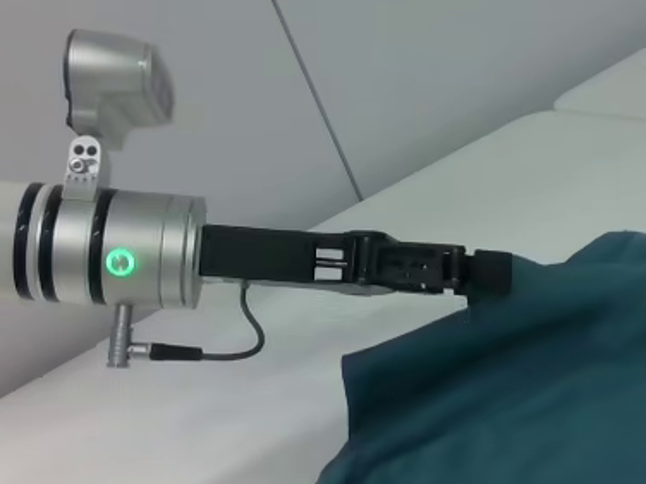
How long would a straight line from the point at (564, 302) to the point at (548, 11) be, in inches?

About 19.5 inches

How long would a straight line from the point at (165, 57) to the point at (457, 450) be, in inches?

About 18.9 inches

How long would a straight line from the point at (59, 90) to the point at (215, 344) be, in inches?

About 9.7 inches

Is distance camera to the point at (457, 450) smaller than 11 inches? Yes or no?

No

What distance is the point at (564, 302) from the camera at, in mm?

About 489 millimetres

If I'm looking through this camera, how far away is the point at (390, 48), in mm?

About 881 millimetres

